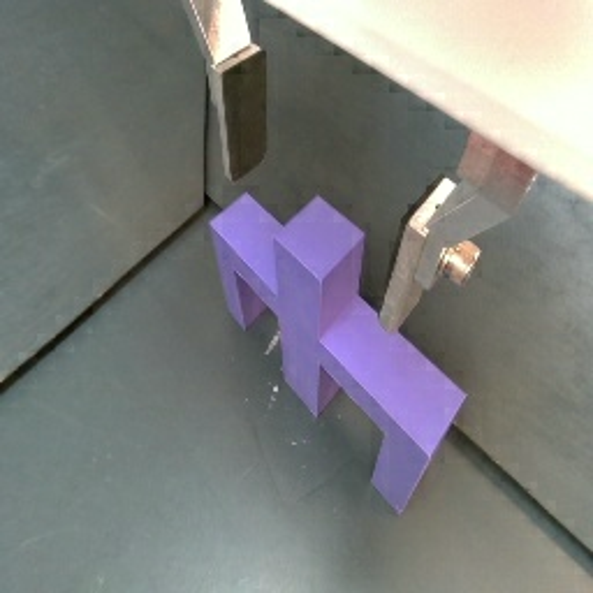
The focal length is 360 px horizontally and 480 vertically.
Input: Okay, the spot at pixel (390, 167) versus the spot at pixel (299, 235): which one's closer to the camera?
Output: the spot at pixel (299, 235)
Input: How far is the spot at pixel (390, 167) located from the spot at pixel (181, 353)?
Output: about 6.8 inches
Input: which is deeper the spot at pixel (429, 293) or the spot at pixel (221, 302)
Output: the spot at pixel (221, 302)
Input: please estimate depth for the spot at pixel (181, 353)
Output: about 10.2 inches
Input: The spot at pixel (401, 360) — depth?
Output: about 6.7 inches
